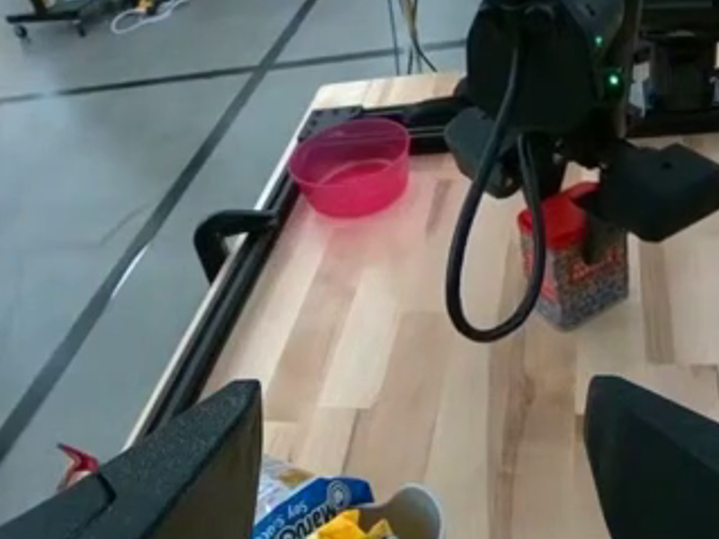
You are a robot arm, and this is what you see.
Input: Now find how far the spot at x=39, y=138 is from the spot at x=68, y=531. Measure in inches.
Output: 132.6
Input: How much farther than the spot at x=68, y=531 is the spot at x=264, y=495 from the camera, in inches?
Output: 10.7
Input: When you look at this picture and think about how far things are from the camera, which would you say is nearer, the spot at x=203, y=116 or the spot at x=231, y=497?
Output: spot at x=231, y=497
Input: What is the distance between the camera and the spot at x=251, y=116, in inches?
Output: 109.8
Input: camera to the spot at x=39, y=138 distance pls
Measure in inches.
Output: 122.0
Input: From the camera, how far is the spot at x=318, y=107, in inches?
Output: 33.4
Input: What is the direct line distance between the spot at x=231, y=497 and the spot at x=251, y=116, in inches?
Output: 110.2
